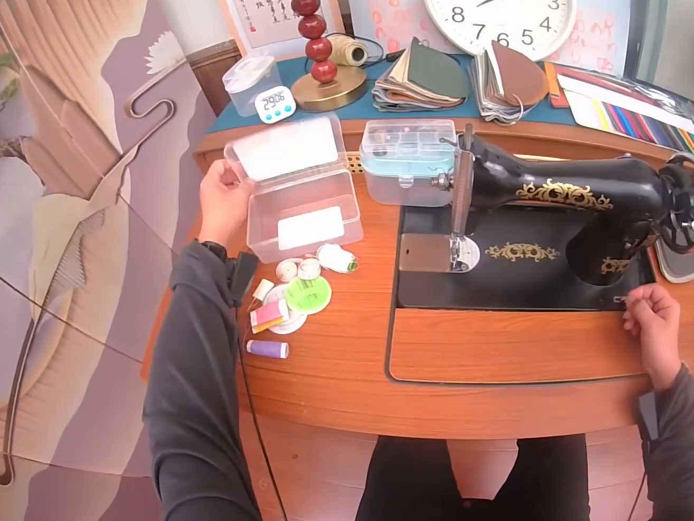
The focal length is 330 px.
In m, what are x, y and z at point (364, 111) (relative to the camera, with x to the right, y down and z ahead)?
(0.028, -0.257, 0.523)

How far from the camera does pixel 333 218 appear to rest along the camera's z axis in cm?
52.1

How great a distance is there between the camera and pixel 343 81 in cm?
55.0

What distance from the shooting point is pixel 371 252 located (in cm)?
47.5

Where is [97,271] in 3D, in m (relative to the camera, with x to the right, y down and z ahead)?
(-0.718, 0.029, 0.739)

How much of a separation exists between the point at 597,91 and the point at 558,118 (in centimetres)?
15.8

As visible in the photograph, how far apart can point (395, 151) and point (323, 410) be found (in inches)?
13.82

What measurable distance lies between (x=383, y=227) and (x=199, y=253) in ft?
0.880

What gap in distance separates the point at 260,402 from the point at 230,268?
176mm

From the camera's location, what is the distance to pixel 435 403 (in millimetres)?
347

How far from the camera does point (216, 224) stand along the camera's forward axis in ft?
1.348

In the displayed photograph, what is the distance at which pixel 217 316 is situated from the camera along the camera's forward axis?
35.1 centimetres

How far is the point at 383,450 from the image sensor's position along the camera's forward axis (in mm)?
525

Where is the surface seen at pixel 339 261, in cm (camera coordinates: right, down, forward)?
(-1.0, 0.1, 45.4)

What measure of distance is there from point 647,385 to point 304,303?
499mm

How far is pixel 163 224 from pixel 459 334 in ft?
3.209

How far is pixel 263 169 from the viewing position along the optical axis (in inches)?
19.42

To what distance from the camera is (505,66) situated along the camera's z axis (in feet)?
1.444
